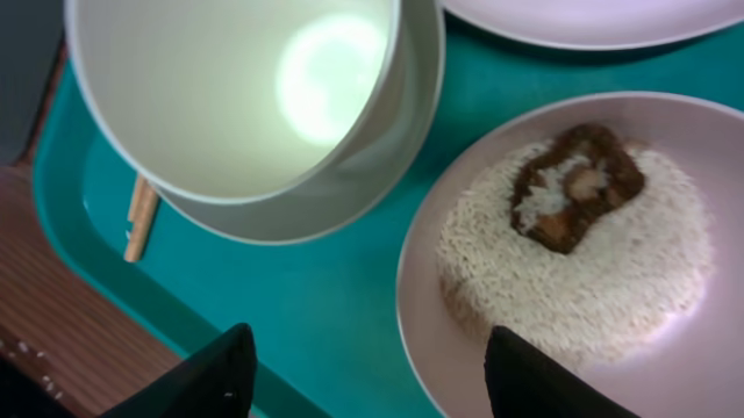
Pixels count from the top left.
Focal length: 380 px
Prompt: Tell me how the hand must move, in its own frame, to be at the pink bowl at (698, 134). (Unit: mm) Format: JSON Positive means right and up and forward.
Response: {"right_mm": 101, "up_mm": 44, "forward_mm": 42}

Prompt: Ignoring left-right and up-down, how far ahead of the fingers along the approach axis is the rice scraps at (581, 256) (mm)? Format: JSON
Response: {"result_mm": 52}

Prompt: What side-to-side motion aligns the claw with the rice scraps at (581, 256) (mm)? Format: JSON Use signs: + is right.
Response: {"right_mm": 81}

